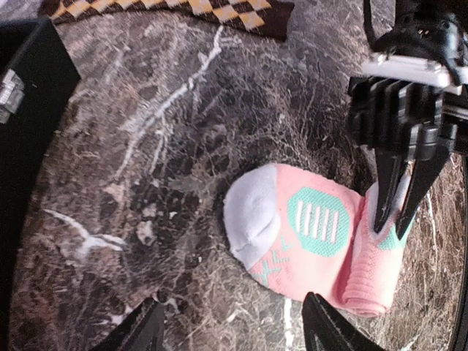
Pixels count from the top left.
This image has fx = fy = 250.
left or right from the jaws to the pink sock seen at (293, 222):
right
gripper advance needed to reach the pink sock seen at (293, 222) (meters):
0.069
